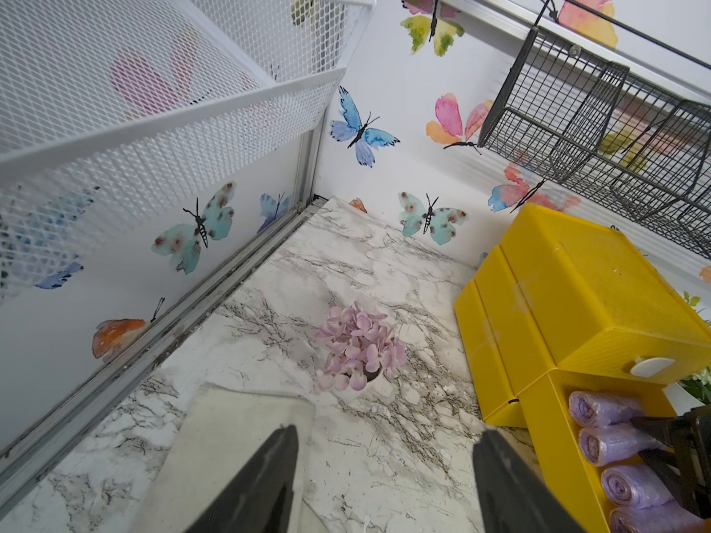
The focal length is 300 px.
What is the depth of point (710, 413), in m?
0.26
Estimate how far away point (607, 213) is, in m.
0.53
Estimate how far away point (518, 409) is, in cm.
38.5
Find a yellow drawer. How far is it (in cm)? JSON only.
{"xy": [611, 315], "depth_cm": 28.6}
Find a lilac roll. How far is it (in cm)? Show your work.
Pixel: (596, 409)
Edge pixels: (605, 425), (607, 394)
Apparent span = √((607 - 605)² + (425 - 394)²) = 31 px
Actual span ≈ 3.6 cm
Distance = focal length × actual span / apparent span = 300 × 3.6 / 31 = 34.8 cm
